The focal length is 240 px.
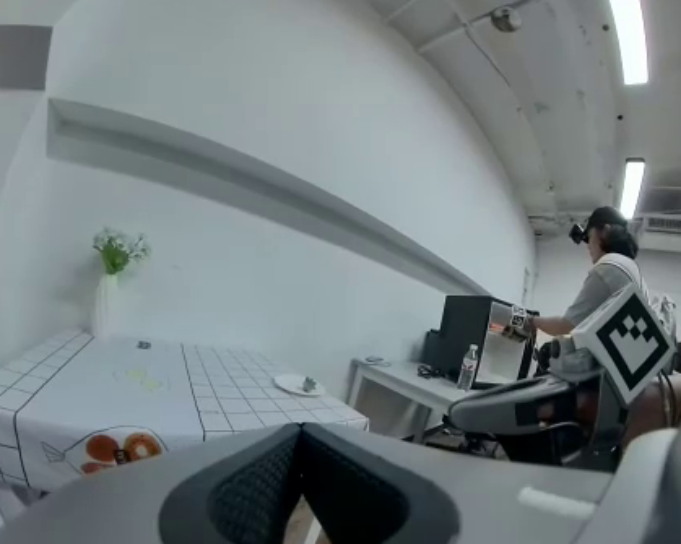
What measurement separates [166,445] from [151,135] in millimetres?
945

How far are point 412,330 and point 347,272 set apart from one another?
0.736m

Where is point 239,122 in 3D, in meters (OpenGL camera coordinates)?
(-0.338, 0.545, -0.778)

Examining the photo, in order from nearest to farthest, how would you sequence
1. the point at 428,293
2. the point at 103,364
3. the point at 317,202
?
1. the point at 103,364
2. the point at 317,202
3. the point at 428,293

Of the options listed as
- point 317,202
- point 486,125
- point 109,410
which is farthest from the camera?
point 486,125

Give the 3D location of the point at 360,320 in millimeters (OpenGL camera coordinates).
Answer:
(111, -269, -1347)

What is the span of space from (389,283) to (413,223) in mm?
381

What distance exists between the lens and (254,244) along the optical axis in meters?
0.965

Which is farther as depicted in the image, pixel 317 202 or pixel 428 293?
pixel 428 293

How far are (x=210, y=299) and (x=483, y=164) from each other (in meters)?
2.760

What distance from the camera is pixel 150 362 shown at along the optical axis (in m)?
0.498

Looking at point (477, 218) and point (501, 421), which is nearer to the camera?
point (501, 421)

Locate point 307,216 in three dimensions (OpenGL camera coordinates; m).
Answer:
(-0.147, 0.259, -1.133)

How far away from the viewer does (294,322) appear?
1.083 metres

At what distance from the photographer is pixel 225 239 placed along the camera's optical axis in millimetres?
886

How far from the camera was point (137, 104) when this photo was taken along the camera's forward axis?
55.0 centimetres

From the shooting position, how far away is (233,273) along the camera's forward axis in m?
0.905

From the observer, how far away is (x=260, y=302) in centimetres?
97.9

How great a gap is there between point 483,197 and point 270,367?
96.85 inches

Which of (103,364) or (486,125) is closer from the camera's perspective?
(103,364)

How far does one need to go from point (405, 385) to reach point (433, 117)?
184.2 cm

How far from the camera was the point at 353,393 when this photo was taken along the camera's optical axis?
1275mm

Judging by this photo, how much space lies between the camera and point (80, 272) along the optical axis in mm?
547
